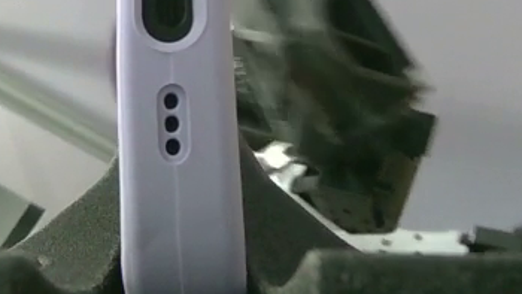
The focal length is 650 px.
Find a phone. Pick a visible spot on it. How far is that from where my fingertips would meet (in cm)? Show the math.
Where the fingertips would meet: pixel (185, 138), depth ~ 15.0 cm
Phone: pixel (182, 233), depth ~ 7.0 cm
Forward = object depth - fingertip depth = 7.0 - 15.0 = -8.0 cm
Right of the fingertips ~ 0.1 cm
Down from the fingertips ~ 0.2 cm
Straight-line distance = sqrt(forward**2 + right**2 + down**2) = sqrt((-8.0)**2 + 0.1**2 + 0.2**2) = 8.0 cm
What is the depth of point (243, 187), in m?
0.10
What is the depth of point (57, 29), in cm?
89.0
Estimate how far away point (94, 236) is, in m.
0.08
